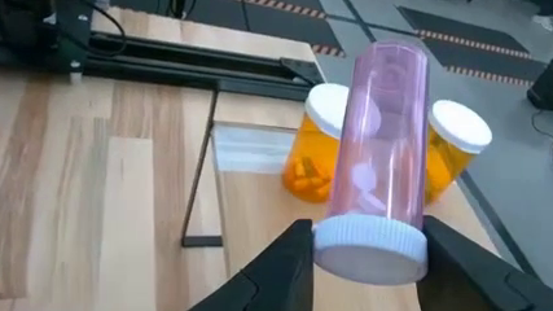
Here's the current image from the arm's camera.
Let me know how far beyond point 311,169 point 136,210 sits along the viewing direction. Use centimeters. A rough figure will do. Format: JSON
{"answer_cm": 15}
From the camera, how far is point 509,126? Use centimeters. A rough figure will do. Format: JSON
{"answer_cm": 269}
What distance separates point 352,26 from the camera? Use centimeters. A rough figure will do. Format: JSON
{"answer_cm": 303}
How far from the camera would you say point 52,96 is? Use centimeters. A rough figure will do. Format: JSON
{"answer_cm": 49}
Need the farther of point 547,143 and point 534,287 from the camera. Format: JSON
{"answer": "point 547,143"}
